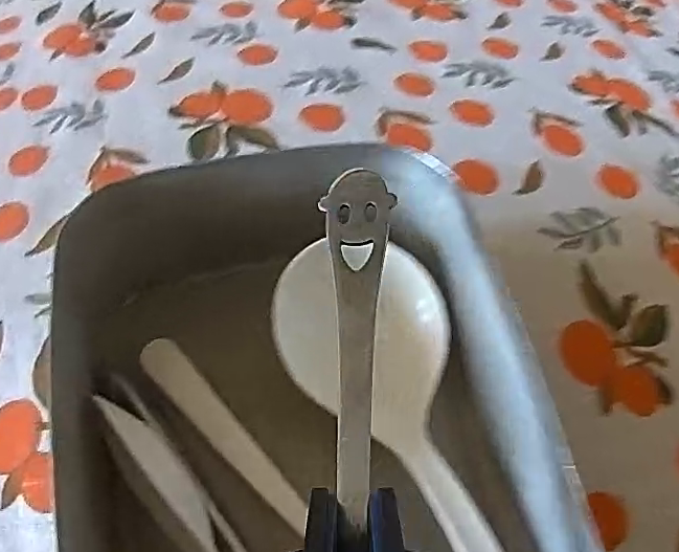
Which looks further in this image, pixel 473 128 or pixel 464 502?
pixel 473 128

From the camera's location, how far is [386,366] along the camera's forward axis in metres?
0.20

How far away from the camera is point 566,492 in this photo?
139 mm

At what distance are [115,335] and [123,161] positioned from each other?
0.10 metres

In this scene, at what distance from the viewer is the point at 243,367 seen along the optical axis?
0.695 ft

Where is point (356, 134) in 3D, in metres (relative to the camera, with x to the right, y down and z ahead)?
(0.007, -0.064, 0.286)

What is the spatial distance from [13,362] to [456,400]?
0.16m

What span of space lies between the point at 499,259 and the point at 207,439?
131 millimetres

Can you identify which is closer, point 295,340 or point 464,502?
point 464,502

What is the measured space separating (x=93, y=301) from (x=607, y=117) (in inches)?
10.27

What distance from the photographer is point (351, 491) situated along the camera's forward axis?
0.12 metres

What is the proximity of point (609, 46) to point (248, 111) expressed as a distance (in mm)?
223

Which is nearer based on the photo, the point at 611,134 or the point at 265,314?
the point at 265,314

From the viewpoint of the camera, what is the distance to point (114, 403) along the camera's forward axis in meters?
0.18

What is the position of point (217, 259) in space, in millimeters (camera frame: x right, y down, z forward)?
(-43, -6, 226)

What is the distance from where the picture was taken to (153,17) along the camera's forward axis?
1.143ft

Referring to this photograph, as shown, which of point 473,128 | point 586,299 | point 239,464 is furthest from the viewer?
point 473,128

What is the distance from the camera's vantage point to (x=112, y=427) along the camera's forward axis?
165mm

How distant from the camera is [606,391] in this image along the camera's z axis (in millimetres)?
214

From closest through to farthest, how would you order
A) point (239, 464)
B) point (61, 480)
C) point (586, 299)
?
point (61, 480), point (239, 464), point (586, 299)

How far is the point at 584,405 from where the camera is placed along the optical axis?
210mm

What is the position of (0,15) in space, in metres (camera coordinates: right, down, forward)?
(-0.223, -0.179, 0.361)

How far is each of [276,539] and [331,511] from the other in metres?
0.08
